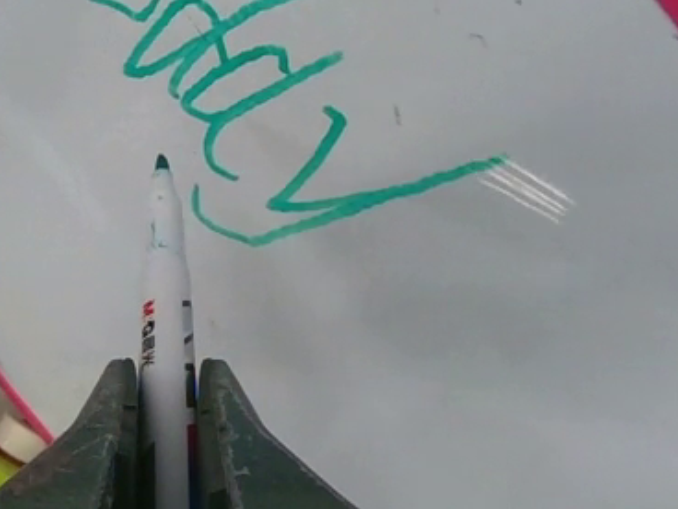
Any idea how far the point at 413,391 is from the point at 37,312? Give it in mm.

I get 143 millimetres.

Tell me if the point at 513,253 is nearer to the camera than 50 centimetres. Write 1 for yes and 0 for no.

1

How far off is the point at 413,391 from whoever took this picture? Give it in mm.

About 224 millimetres from the camera.

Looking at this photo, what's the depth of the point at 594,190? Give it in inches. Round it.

It's roughly 7 inches from the lens.

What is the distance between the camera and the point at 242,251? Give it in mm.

The depth is 226 millimetres.

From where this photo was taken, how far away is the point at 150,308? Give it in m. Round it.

Looks like 0.15 metres.

